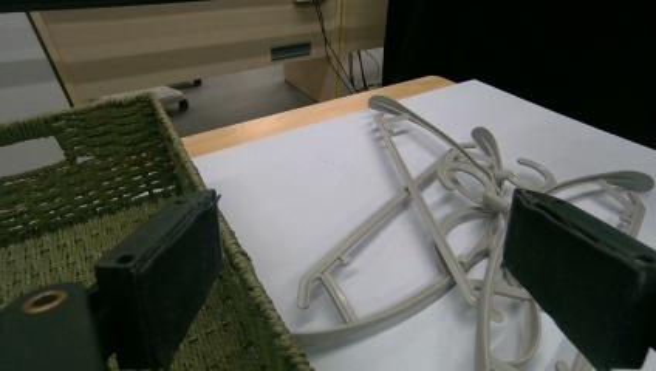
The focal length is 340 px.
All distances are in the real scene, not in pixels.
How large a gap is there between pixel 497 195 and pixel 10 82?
4.600 ft

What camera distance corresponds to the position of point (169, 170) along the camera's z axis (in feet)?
1.169

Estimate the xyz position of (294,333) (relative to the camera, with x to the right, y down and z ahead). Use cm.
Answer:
(-2.4, 10.6, 24.1)

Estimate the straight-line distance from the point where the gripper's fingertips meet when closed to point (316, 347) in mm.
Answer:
179

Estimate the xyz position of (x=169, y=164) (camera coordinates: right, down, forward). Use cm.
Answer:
(-16.7, -2.2, 35.2)

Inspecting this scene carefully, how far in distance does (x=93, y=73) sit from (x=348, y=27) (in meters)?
1.113

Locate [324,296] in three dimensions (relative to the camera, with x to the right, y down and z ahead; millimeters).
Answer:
(-4, 94, 285)

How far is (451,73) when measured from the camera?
1.298 metres

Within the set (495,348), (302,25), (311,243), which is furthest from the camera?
(302,25)

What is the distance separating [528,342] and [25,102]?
1.469 m

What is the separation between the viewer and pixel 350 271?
0.308 meters

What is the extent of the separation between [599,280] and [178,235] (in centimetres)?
8.7

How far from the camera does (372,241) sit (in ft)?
1.106

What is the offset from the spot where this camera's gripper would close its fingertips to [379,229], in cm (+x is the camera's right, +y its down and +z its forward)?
(4.4, 3.9, 23.7)

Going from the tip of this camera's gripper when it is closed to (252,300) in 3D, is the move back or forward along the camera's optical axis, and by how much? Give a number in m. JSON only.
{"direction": "forward", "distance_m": 0.037}

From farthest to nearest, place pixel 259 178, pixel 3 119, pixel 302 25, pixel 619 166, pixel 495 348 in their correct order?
pixel 302 25
pixel 3 119
pixel 619 166
pixel 259 178
pixel 495 348

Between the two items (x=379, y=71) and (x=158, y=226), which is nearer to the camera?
(x=158, y=226)

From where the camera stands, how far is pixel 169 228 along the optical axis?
0.235 ft

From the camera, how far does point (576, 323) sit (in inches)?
2.91

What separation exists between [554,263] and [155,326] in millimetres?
88

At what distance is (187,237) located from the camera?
7.6cm

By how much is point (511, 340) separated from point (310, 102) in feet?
6.008

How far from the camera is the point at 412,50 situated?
1.336 m

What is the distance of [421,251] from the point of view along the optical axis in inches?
12.98

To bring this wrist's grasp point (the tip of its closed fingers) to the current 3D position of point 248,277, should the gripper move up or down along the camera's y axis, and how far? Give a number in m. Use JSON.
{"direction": "down", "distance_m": 0.036}

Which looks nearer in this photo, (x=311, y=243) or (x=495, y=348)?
(x=495, y=348)

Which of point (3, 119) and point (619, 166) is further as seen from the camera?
point (3, 119)
